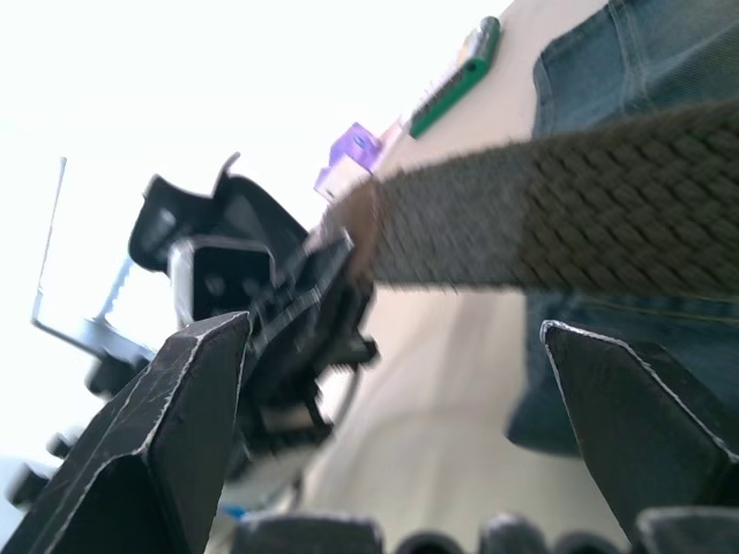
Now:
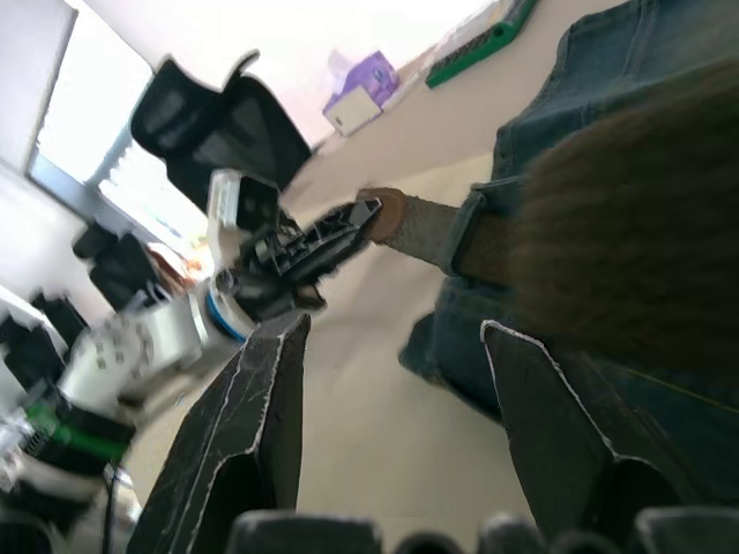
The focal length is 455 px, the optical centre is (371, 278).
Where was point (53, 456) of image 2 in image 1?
out of view
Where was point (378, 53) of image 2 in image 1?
[355, 124]
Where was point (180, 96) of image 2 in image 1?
[171, 211]
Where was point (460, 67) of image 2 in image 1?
[441, 111]
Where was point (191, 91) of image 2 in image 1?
[181, 204]
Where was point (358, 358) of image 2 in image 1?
[422, 419]
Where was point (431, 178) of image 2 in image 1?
hidden
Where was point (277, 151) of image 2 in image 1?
[275, 241]
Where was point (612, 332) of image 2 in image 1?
on the gripper
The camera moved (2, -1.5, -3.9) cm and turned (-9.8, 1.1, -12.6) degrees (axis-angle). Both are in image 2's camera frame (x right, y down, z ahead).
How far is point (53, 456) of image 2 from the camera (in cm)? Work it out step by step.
Match in image 1: out of view, so can't triangulate
Estimated depth ≈ 26.9 cm
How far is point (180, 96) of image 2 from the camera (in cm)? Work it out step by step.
Match in image 1: (171, 211)
Lens distortion: small
With the camera's turn undone = (171, 211) rotated by (9.8, -1.1, 12.6) degrees = (180, 82)
Parallax in y = 82 − 96 = -14 px
Pixels from centre = 82 − 278 = -196 px
Depth = (focal length × move down − pixels from centre × move ahead) ÷ parallax = (455 × (-1.5) − (-196) × (-3.9)) ÷ (-14) = (-682.5 − 764.4) ÷ (-14) = -1446.9 ÷ (-14) = 103.4 cm
